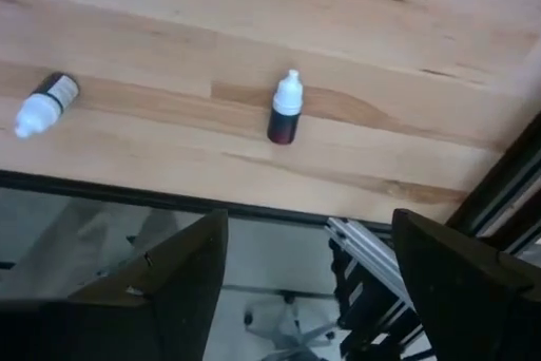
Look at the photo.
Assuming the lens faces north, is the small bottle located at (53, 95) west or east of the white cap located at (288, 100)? west
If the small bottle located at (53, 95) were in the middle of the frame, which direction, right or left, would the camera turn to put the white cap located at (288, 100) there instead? right
